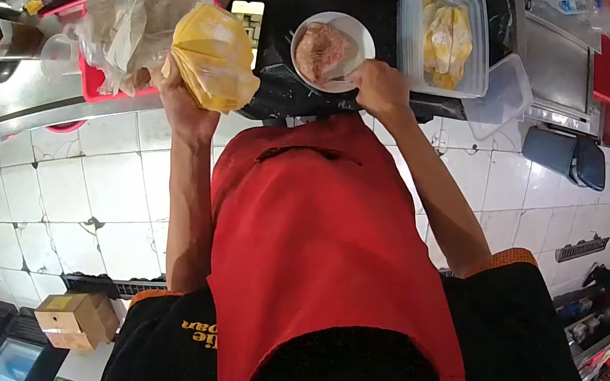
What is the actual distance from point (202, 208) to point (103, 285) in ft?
5.850

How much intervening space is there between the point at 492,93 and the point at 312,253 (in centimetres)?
68.7

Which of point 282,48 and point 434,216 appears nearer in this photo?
point 434,216

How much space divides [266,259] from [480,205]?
1914 millimetres

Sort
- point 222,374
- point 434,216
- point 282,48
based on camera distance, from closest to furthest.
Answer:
1. point 222,374
2. point 434,216
3. point 282,48

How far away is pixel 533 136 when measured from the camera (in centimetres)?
164.6

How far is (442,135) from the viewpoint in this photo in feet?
5.244

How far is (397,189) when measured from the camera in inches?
17.17

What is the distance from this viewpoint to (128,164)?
4.866 feet

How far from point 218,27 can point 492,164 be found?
1842 millimetres

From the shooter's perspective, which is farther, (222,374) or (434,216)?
(434,216)

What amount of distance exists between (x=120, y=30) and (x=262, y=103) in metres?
0.335

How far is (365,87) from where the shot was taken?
477 millimetres

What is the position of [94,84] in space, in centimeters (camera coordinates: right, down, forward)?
(-42.7, -22.0, 50.4)

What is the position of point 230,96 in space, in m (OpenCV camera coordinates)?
(-0.099, -0.126, 0.398)

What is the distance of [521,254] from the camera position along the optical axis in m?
0.330

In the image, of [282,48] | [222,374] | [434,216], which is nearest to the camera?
[222,374]

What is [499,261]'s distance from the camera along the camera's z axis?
1.120ft

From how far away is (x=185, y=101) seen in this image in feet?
1.256

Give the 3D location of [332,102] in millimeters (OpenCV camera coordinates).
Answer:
(58, -187, 645)

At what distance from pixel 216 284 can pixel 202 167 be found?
0.632 feet

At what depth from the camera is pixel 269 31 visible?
0.593 meters
